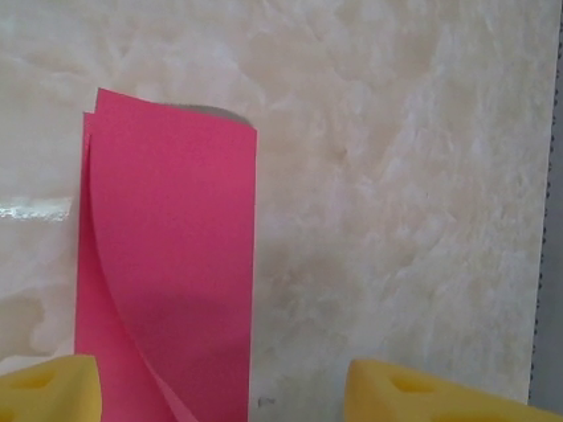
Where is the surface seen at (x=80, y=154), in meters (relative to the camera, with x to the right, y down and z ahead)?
(-0.082, -0.023, 0.204)

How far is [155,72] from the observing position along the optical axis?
226mm

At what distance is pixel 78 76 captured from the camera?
0.199 meters

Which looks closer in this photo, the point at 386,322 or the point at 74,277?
the point at 74,277

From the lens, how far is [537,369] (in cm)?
71.4

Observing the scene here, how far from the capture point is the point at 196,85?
24.3cm

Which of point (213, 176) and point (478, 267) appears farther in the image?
point (478, 267)

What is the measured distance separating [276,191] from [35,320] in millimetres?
144

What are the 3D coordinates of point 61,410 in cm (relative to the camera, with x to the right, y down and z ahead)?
(-3.1, 2.8, 7.1)

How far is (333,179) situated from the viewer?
32.8cm

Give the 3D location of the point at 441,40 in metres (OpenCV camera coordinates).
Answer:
(0.123, -0.132, 0.412)

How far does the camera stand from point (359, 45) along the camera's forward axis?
0.336 meters

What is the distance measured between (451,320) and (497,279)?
9.7 cm

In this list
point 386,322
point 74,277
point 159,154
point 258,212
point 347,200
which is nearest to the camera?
point 74,277

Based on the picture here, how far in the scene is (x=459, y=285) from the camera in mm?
474

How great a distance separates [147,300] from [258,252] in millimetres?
73

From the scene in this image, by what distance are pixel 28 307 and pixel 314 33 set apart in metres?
0.213

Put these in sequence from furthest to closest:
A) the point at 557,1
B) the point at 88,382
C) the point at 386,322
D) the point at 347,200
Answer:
the point at 557,1 > the point at 386,322 > the point at 347,200 > the point at 88,382

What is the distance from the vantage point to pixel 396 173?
1.252 feet

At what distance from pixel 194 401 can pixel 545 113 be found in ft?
1.660

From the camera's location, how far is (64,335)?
0.206m

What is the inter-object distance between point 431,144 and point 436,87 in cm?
4.4

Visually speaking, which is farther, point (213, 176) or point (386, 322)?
point (386, 322)
